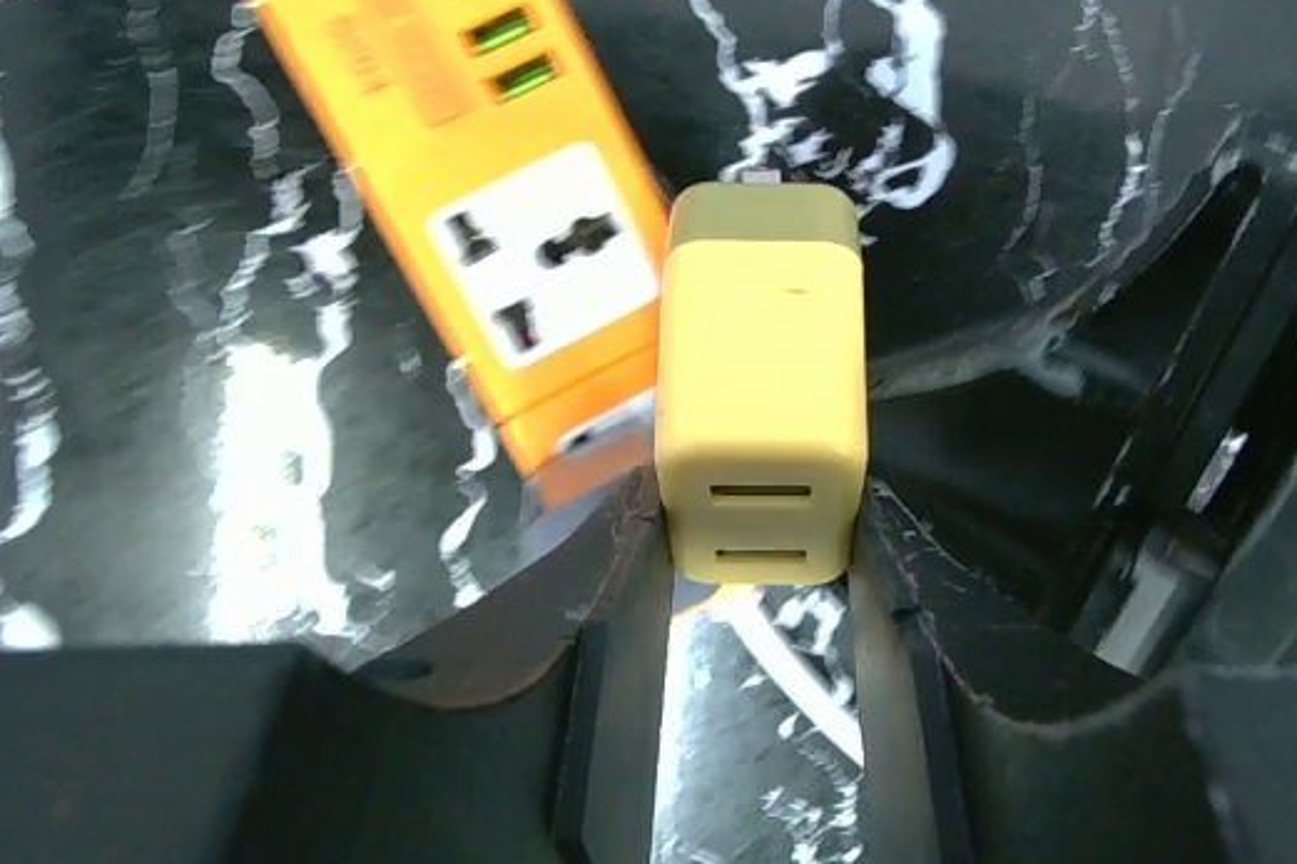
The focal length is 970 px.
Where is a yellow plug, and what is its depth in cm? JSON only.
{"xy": [760, 451], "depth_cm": 11.9}
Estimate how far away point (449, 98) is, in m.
0.180
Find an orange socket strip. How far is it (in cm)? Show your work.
Pixel: (416, 18)
Opposite edges: (376, 218), (608, 88)
Apparent size = √((608 − 376)² + (218 − 88)²) = 266 px
Physical size ≈ 5.0 cm
Depth = focal length × physical size ÷ apparent size = 970 × 5.0 ÷ 266 = 18.2 cm
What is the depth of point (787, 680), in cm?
24.6
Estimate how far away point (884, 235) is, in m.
0.236
